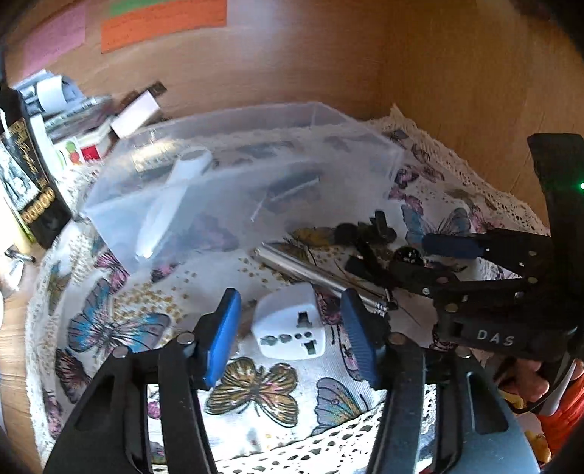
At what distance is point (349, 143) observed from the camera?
24.1cm

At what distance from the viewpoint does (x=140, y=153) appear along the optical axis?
9.34 inches

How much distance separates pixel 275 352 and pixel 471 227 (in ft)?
0.736

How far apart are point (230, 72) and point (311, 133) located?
17.7 cm

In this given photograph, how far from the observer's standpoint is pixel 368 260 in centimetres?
17.5

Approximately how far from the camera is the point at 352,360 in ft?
0.412

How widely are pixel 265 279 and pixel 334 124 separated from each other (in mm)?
200

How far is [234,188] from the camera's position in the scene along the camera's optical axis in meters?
0.144

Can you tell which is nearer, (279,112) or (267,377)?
(267,377)

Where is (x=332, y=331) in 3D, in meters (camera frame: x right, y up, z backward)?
(0.026, -0.061, -0.140)

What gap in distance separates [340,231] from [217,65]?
0.331 meters

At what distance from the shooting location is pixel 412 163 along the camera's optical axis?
316mm

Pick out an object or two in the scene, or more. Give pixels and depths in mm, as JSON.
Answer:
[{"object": "white handle", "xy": [170, 205], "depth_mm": 132}, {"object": "white cloth", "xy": [139, 304], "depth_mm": 139}]

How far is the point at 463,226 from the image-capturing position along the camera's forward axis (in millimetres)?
193

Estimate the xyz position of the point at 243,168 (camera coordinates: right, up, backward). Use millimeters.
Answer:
(-30, 43, -137)

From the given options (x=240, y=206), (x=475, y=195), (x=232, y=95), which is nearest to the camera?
(x=240, y=206)

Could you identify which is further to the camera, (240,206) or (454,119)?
(454,119)

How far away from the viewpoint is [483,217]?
227mm
